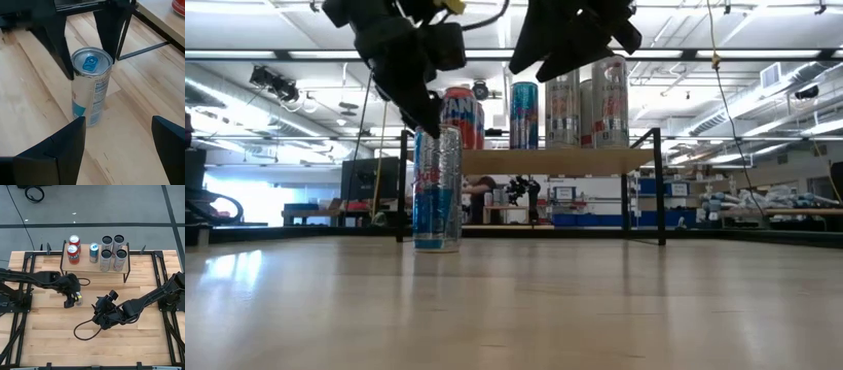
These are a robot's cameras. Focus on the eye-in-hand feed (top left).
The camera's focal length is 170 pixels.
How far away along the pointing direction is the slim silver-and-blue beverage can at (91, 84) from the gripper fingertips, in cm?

10.0cm

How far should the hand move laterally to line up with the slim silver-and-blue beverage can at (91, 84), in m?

0.027m left

